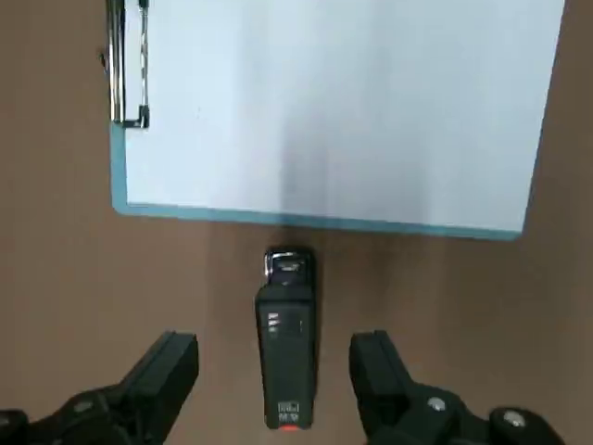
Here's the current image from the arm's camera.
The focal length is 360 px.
The actual length of the stapler is close to 124 mm.
Relative to the camera, the paper sits at a depth of 252 mm.
To grasp the stapler, the gripper must open about 34 mm.
